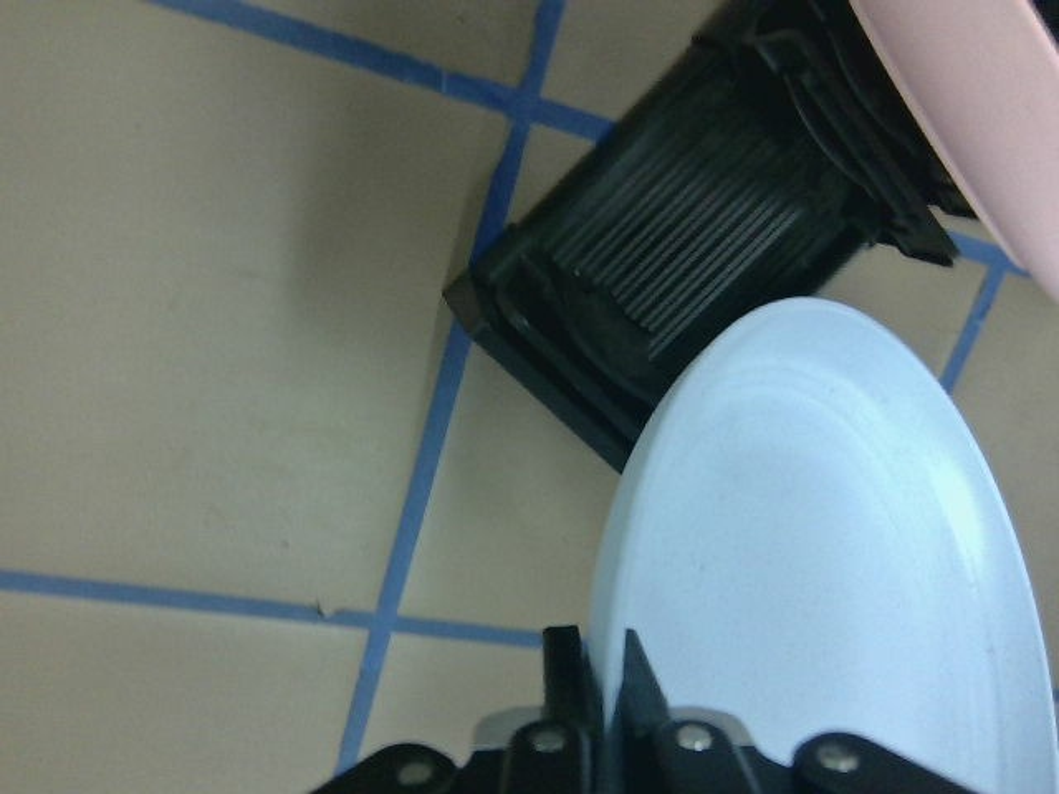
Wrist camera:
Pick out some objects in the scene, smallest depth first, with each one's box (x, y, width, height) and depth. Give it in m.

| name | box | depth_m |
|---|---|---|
| pink plastic object | [851, 0, 208, 299] | 0.167 |
| black plastic dish rack | [445, 0, 525, 470] | 0.304 |

